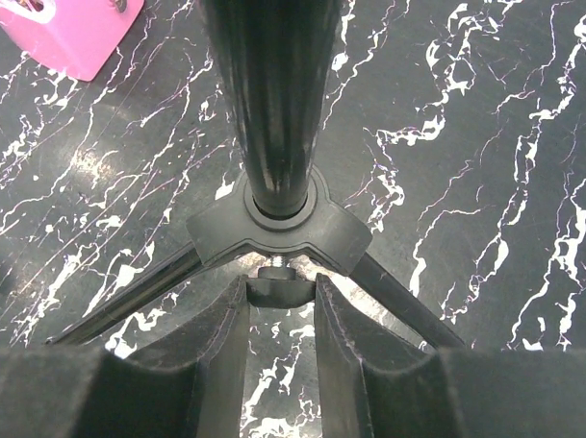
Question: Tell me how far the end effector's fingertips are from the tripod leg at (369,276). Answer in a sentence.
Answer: From the fingertips, the distance to the tripod leg at (369,276) comes to 38 mm.

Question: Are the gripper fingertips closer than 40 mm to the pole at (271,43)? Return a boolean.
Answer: false

